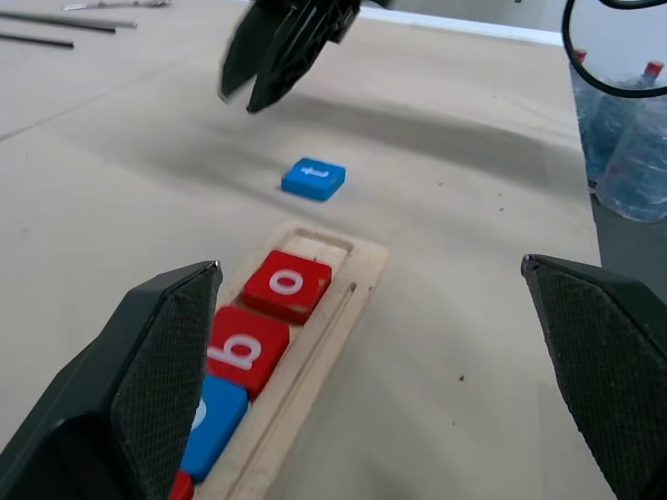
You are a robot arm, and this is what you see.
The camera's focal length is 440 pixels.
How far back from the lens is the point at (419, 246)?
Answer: about 235 millimeters
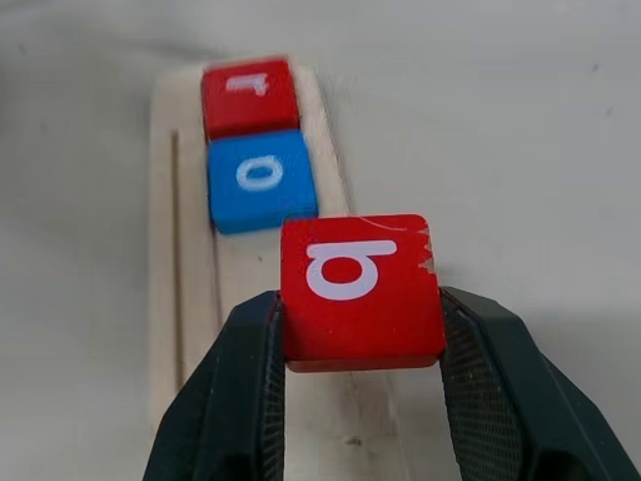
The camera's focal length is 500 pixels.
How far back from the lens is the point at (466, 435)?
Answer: about 80 millimeters
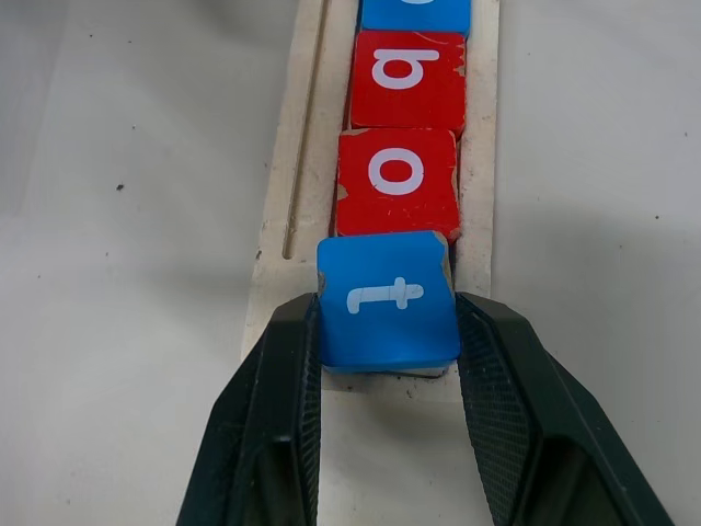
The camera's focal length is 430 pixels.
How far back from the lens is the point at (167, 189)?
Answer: about 125 millimeters
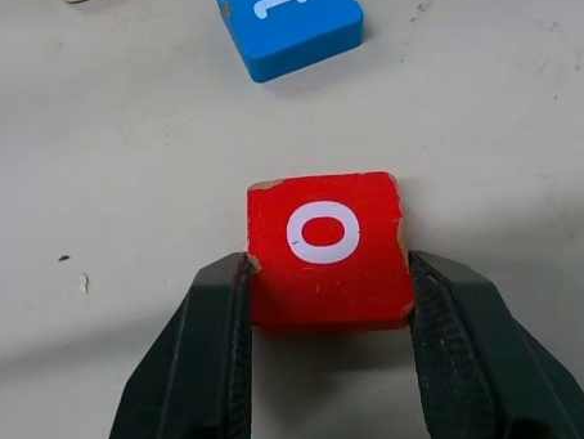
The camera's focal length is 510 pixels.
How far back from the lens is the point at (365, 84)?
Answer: about 120 millimeters
